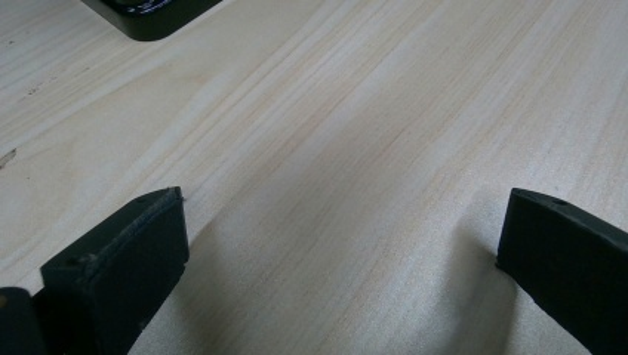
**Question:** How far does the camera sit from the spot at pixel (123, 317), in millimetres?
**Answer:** 62 millimetres.

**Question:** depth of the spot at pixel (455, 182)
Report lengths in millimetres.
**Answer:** 113 millimetres.

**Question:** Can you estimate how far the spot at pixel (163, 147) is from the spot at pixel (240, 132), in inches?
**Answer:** 1.1 inches.

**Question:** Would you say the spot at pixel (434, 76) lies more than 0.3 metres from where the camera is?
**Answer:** Nope.

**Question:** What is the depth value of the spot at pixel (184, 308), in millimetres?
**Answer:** 94 millimetres.

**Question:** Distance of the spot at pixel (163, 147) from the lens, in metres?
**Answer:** 0.117 metres.

